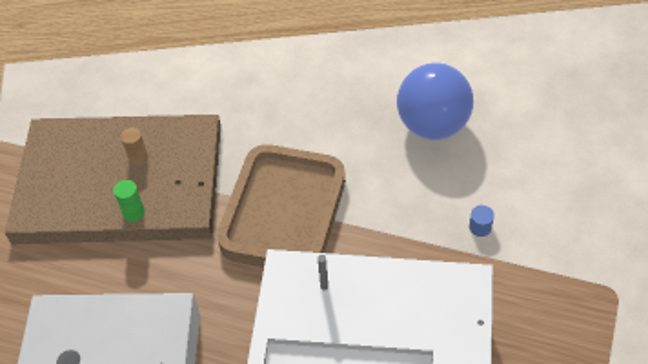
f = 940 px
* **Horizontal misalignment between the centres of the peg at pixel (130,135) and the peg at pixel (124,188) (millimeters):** 54
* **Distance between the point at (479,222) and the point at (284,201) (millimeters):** 151
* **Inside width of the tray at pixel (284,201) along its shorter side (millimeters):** 66
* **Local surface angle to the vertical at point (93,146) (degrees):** 90
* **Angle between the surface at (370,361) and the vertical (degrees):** 89
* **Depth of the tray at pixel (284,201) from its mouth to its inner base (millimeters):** 8
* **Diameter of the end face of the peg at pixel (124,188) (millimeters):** 17
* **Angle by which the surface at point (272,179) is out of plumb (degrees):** 90
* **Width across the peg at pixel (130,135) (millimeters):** 15
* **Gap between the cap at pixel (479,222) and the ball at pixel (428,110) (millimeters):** 67
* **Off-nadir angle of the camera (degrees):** 36
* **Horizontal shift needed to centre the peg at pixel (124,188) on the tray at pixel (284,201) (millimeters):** 112
